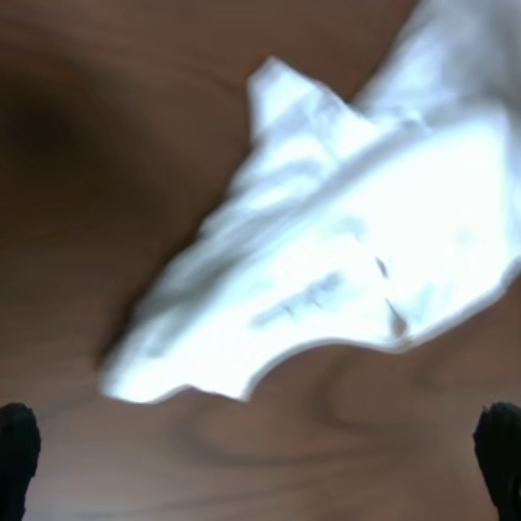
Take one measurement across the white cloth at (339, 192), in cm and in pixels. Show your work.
Physical size: about 22.6 cm
Edge pixels: (292, 70), (399, 349)
Size in pixels = sqrt((399 - 292)^2 + (349 - 70)^2) = 299 px
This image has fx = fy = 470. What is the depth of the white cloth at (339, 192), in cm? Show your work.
Distance = focal length * physical size / size in pixels = 470 * 22.6 / 299 = 35.5 cm
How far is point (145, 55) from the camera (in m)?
0.301
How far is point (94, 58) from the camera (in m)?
0.286
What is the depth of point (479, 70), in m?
0.456
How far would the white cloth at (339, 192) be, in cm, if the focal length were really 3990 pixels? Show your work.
Distance = focal length * physical size / size in pixels = 3990 * 22.6 / 299 = 301.6 cm
